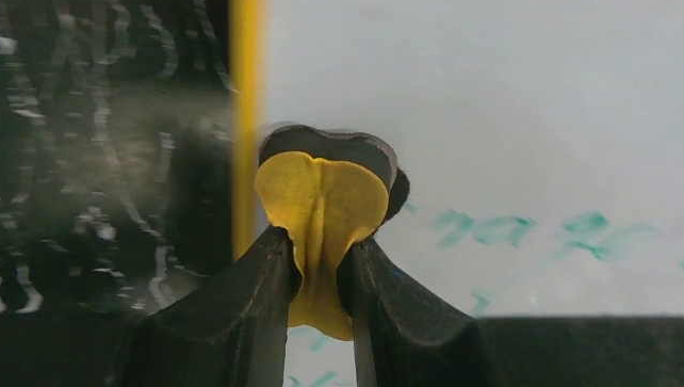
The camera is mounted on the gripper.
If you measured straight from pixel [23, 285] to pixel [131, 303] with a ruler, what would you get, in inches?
approximately 2 in
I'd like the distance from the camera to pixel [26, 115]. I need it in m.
approximately 0.22 m
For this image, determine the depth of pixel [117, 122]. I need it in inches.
approximately 9 in
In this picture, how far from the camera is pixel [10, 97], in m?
approximately 0.22 m
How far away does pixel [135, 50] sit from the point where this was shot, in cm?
approximately 24 cm
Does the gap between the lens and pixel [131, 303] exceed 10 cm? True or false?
true
